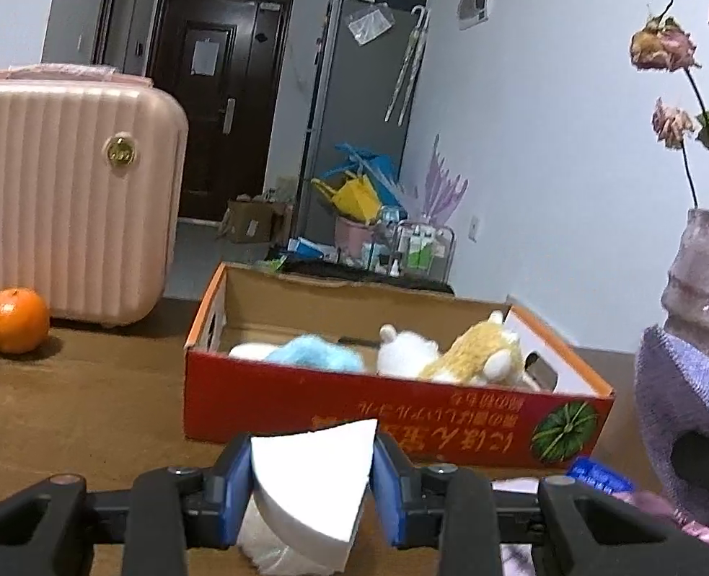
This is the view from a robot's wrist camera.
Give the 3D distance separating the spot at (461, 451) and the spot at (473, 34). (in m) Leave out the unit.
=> 2.20
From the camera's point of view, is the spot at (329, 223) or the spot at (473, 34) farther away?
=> spot at (329, 223)
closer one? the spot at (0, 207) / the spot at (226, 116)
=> spot at (0, 207)
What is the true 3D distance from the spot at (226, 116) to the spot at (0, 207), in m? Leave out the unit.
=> 4.37
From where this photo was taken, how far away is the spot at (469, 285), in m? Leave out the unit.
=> 1.95
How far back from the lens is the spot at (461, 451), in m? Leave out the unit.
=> 0.38
